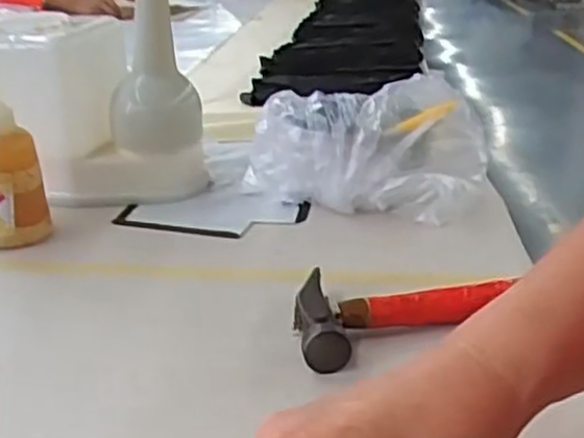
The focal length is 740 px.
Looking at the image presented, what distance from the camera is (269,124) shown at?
0.660 metres

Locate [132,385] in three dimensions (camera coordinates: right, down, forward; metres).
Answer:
(-0.094, 0.099, 0.435)

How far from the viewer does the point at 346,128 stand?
63.8 cm

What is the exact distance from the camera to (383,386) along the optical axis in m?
0.270

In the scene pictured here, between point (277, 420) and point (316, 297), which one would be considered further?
point (316, 297)

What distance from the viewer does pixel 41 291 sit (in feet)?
1.801

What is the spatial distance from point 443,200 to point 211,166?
26.8 centimetres

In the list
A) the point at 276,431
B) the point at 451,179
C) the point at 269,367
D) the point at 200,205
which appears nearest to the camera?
the point at 276,431

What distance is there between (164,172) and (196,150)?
0.040m

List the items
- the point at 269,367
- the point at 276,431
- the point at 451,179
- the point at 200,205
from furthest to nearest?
the point at 200,205
the point at 451,179
the point at 269,367
the point at 276,431

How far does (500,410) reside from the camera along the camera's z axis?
0.883 feet

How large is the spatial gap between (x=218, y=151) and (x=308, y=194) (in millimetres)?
192

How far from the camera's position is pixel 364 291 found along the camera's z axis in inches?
21.79

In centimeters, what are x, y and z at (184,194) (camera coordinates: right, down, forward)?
(-10.5, -2.4, 71.6)

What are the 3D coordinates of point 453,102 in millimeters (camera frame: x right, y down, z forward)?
(137, -99, 640)

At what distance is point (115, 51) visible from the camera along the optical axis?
2.376 ft

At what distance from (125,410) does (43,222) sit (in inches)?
10.42

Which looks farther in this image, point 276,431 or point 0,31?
point 0,31

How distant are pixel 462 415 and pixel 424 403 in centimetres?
1.4

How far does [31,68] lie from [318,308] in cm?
36.9

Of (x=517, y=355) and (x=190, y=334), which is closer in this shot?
(x=517, y=355)

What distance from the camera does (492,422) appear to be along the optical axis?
0.266 meters

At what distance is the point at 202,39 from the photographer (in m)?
1.800
